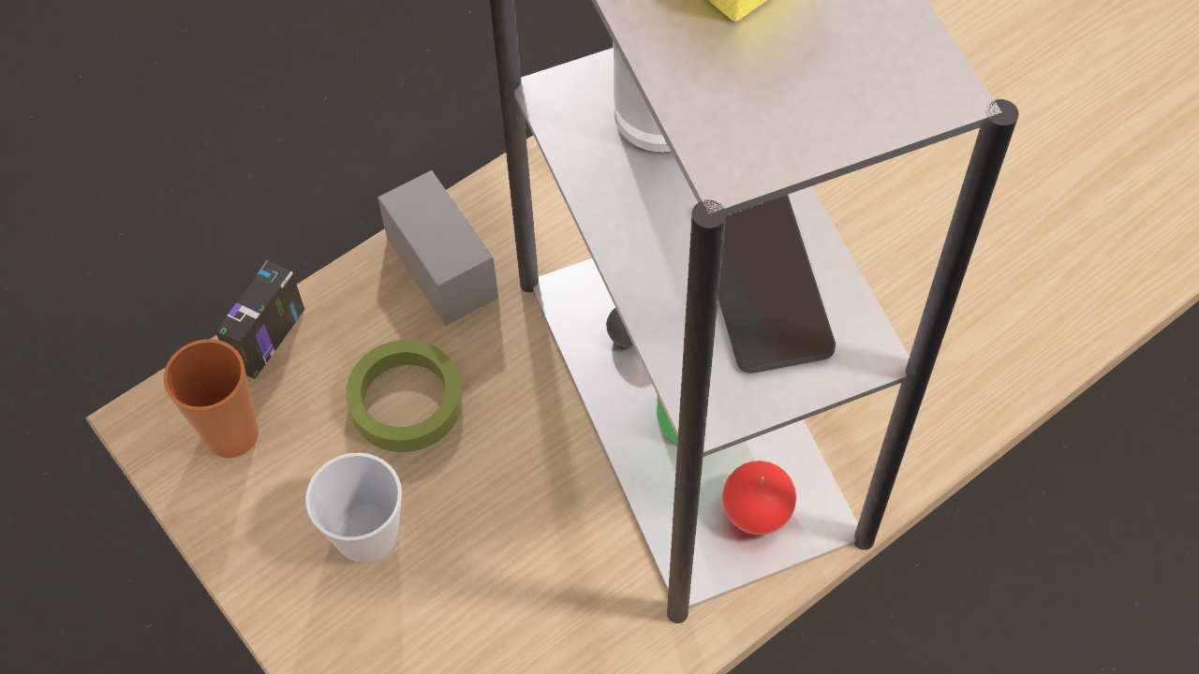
Question: What is the distance between the camera and the cup at pixel (356, 505)?
Answer: I'd say 1.43 m.

Question: Which lies at the greater depth: the surface at (51, 613) or the block at pixel (438, 247)?
Answer: Farther: the surface at (51, 613)

Question: Please verify whether the lens is less than 1 m from the surface at (363, 227). Reply YES or NO.
Answer: NO

Question: What depth does the camera see the box at pixel (262, 316) at?
Answer: Approximately 1.46 m.

Question: Find the depth of the surface at (311, 51).
Answer: It's roughly 2.49 m from the lens.

Question: Camera-to-surface at (71, 141) range?
Answer: It's roughly 2.41 m from the lens.

